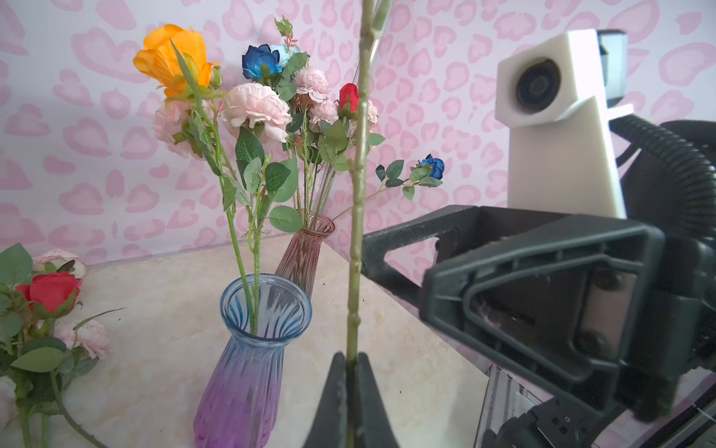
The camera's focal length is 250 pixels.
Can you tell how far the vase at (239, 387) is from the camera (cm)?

28.9 cm from the camera.

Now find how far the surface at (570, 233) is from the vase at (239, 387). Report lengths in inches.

Roughly 13.1 in.

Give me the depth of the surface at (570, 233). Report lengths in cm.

Maybe 8.5 cm.

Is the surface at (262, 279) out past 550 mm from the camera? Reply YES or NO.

NO

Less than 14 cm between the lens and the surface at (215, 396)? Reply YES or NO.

NO

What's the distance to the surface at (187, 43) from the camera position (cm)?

Its depth is about 26.3 cm.

